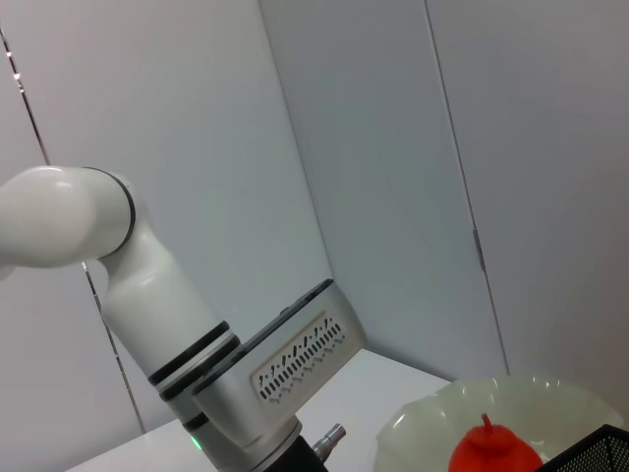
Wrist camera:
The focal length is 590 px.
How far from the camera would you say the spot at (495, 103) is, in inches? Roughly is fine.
The spot at (495, 103) sits about 22 inches away.

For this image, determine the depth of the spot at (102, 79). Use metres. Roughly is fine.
It's roughly 0.83 metres from the lens.

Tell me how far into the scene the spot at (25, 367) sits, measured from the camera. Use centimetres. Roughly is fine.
81 centimetres or so.

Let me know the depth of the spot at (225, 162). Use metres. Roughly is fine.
Close to 0.92 metres.

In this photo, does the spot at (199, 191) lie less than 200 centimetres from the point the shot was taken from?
yep

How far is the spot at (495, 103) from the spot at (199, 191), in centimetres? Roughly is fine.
Around 49 centimetres.

